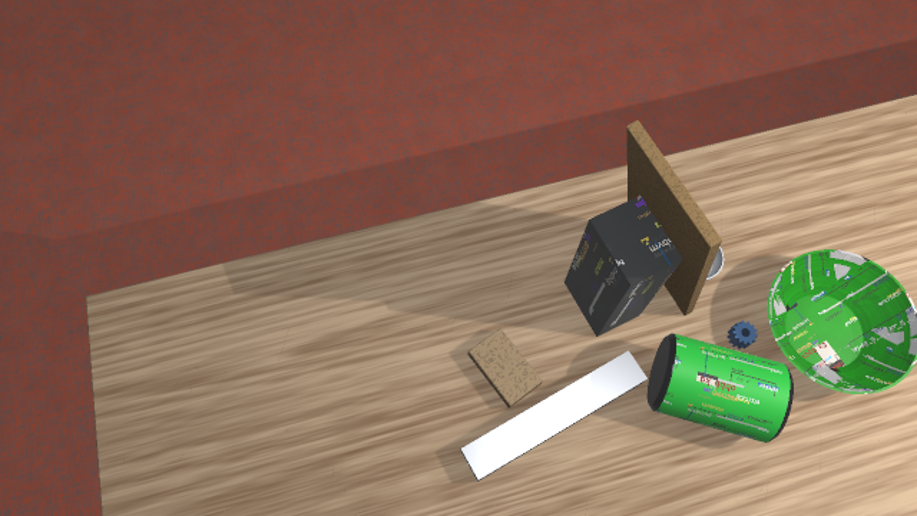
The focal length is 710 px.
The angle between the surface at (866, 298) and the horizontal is 49°.
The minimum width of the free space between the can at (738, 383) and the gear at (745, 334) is 2.2 centimeters.
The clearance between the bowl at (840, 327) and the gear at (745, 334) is 1.6 centimeters.
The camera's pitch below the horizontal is 67°.
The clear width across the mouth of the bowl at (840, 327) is 13.9 centimeters.
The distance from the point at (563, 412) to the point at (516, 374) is 5.6 centimeters.
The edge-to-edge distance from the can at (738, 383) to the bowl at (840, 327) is 0.9 centimeters.
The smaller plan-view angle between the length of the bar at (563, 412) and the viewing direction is 60°.
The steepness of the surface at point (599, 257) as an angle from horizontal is 90°.
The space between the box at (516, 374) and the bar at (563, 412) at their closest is 1.1 centimeters.
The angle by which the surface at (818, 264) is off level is 53°.
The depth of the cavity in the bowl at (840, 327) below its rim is 3.9 centimeters.
